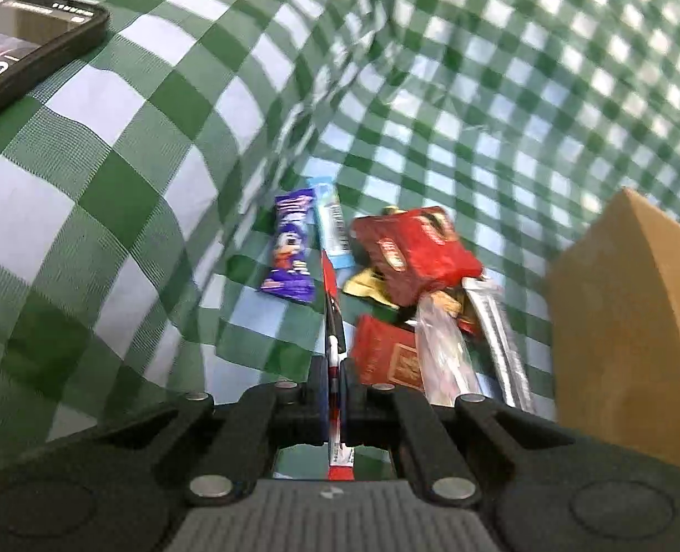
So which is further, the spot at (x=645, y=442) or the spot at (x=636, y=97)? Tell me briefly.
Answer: The spot at (x=636, y=97) is deeper.
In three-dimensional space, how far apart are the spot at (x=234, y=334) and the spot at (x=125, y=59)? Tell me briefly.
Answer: That's roughly 18.1 centimeters.
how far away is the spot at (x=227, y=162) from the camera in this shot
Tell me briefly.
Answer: Around 19.6 centimeters.
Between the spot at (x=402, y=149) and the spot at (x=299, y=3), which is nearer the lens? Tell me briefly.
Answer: Closer: the spot at (x=299, y=3)
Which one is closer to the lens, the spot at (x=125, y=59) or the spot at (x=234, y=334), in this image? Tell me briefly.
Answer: That would be the spot at (x=125, y=59).
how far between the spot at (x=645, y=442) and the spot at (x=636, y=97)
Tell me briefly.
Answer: Looks like 48.3 centimeters.
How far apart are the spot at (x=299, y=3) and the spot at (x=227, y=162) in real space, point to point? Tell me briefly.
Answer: Roughly 18.7 centimeters in a straight line.
